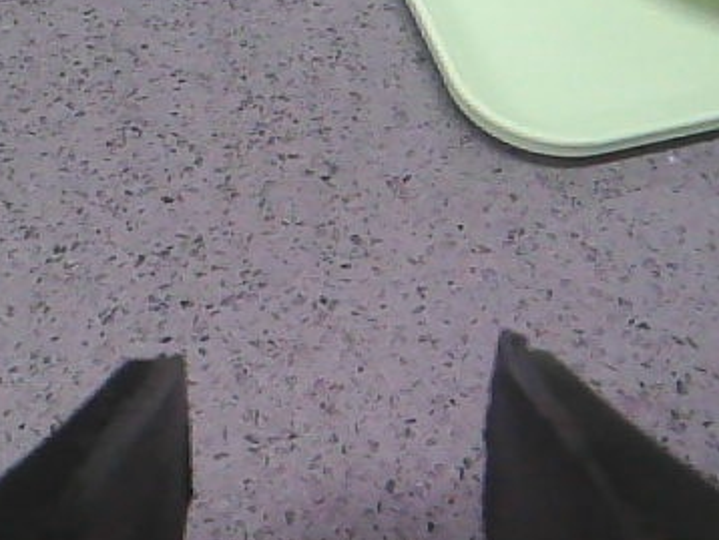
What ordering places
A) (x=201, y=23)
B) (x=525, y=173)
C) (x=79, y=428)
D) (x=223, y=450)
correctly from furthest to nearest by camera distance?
(x=201, y=23), (x=525, y=173), (x=223, y=450), (x=79, y=428)

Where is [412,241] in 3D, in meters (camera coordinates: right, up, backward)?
(0.014, 0.008, -0.267)

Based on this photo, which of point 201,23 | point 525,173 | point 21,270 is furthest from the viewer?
point 201,23

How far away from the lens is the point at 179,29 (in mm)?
306

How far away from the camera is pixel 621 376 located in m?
0.249

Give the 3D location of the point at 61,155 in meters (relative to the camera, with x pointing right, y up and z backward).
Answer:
(-0.085, 0.032, -0.277)

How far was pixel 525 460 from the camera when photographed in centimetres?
10.6

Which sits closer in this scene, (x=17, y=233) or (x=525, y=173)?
(x=17, y=233)

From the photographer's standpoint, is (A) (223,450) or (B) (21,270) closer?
(A) (223,450)

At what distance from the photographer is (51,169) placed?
274 millimetres

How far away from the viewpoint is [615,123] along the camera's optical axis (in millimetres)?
290

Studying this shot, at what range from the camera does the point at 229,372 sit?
0.243m

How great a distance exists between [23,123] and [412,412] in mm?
141

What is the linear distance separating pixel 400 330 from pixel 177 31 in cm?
12.5

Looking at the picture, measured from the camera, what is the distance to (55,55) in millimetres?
298

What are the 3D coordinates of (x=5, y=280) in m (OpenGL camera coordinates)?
(-0.091, -0.003, -0.254)

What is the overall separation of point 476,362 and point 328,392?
38 mm

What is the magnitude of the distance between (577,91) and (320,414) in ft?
0.430

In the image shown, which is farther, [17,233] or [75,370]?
[17,233]

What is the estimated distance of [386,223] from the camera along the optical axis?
270mm

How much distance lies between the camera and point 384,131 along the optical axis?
0.287 m

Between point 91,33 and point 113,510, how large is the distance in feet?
0.790

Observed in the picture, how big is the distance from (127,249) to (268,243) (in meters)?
0.037
